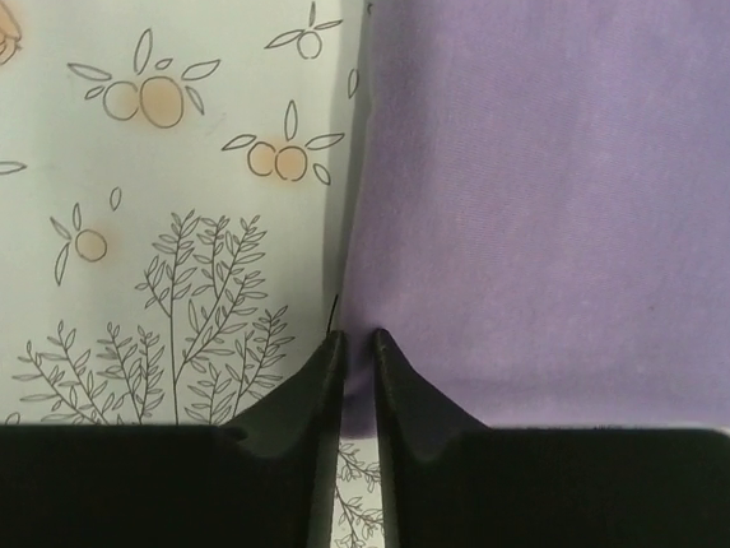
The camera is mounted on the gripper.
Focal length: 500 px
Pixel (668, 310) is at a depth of 15.6 cm.
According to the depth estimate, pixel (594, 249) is 14.9 cm from the camera.
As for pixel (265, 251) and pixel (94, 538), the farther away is pixel (265, 251).
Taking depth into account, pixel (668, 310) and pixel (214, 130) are 14.6 cm apart.
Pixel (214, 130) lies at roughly 13.4 cm from the camera.
